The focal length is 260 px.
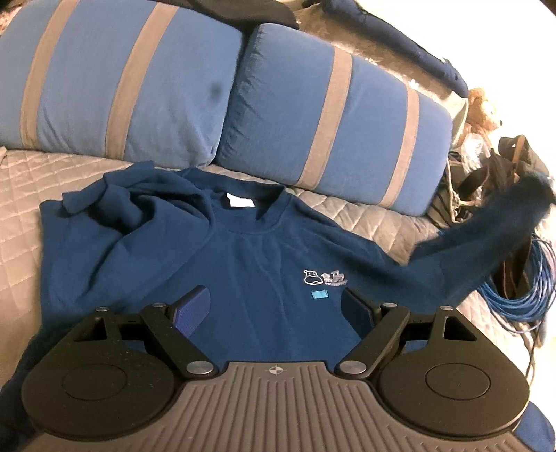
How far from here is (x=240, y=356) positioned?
19.5 cm

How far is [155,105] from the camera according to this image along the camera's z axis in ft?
1.121

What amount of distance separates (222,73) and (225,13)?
132mm

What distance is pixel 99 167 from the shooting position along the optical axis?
342 millimetres

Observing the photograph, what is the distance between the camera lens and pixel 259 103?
40.6cm

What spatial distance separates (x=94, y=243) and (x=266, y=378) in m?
0.229

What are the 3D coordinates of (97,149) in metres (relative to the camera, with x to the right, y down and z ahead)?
(-0.308, -0.138, 0.342)

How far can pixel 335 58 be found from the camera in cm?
40.7

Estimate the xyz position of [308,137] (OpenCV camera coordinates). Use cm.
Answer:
(5.7, -17.1, 44.6)

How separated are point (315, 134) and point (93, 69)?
0.413 metres

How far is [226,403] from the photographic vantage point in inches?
1.82

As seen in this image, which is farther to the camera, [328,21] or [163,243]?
[328,21]

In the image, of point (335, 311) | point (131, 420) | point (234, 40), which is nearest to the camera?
point (131, 420)

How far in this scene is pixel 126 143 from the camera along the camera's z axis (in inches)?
13.97

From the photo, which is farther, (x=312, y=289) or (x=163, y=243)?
(x=312, y=289)

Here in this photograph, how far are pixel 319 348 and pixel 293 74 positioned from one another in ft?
1.404

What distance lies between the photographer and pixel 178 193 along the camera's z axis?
0.272m

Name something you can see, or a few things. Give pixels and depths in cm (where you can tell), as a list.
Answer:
- dark blue sweatshirt (243, 264): 28.1 cm
- teddy bear (483, 108)
- grey quilted cover (21, 194)
